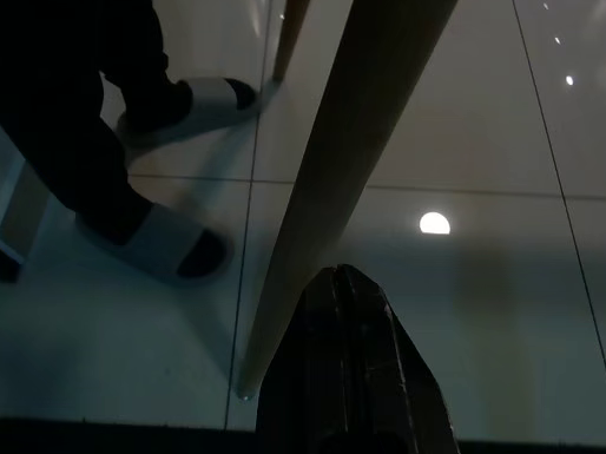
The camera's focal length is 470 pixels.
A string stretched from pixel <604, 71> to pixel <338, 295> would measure 110.4 centimetres.
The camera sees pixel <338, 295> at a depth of 9.0 centimetres.
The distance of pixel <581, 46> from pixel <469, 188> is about 45.4 centimetres.
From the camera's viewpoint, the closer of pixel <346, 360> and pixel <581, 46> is pixel <346, 360>.
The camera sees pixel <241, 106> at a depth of 85.3 centimetres.
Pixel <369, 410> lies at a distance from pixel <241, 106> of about 83.0 centimetres.
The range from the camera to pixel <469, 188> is 82.0 centimetres.
